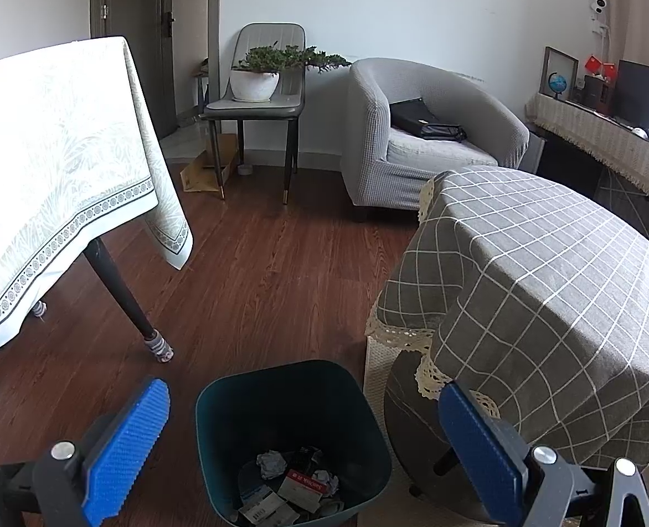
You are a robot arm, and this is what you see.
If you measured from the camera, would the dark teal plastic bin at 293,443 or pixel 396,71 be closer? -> the dark teal plastic bin at 293,443
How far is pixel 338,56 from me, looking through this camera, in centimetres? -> 139.4 cm
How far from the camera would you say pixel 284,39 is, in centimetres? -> 141.4 cm
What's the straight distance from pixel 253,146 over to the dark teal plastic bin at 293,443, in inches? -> 64.2 in
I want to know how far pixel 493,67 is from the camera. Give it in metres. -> 1.455 m
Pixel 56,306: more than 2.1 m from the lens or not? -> nope
